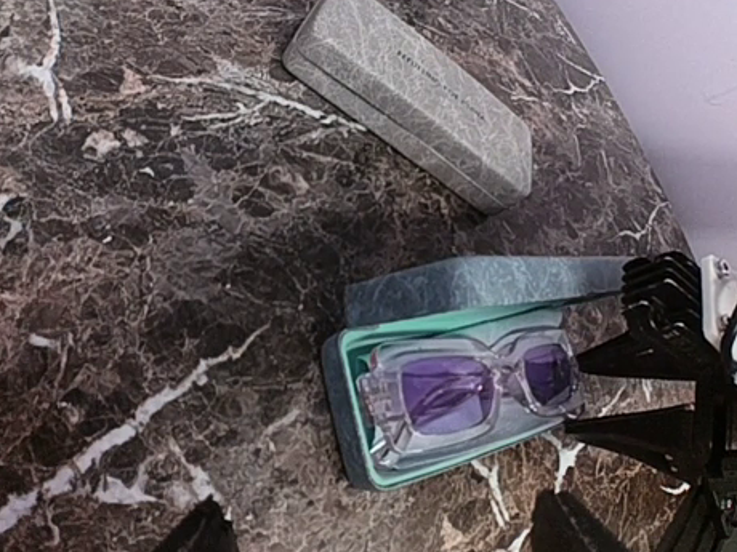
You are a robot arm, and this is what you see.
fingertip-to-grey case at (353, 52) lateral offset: Left 0.6 inches.
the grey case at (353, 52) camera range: 10.4 inches.
